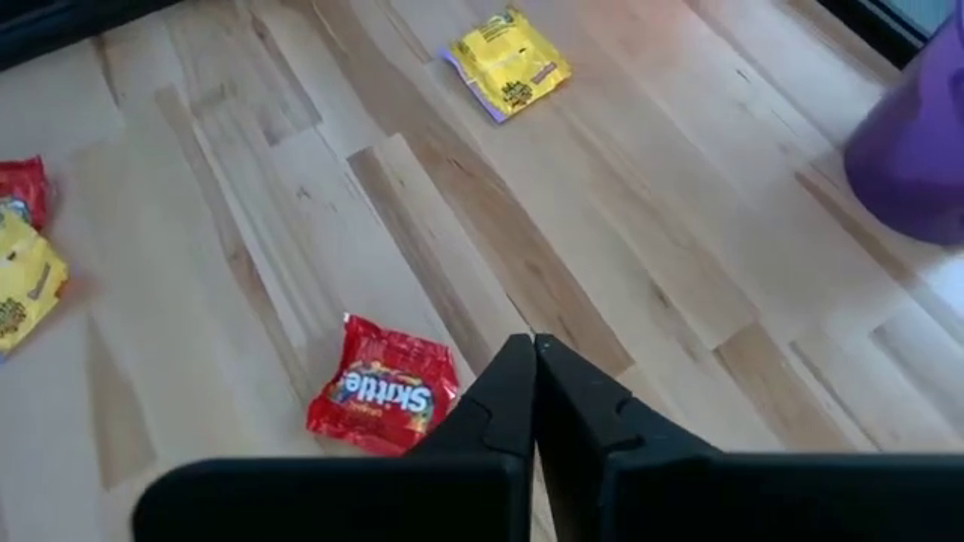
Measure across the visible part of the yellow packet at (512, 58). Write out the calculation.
Physical size ~ 7.3 cm
Endpoints: (470, 89), (543, 37)
Apparent size = sqrt((543 - 470)**2 + (89 - 37)**2) = 90 px
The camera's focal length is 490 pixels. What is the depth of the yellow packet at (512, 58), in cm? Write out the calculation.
Distance = focal length * physical size / apparent size = 490 * 7.3 / 90 = 39.7 cm
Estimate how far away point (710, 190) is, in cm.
34.3
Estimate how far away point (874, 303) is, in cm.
31.2
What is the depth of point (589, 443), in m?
0.065
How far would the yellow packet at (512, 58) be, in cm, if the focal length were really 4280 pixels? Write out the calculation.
Distance = focal length * physical size / apparent size = 4280 * 7.3 / 90 = 347.2 cm
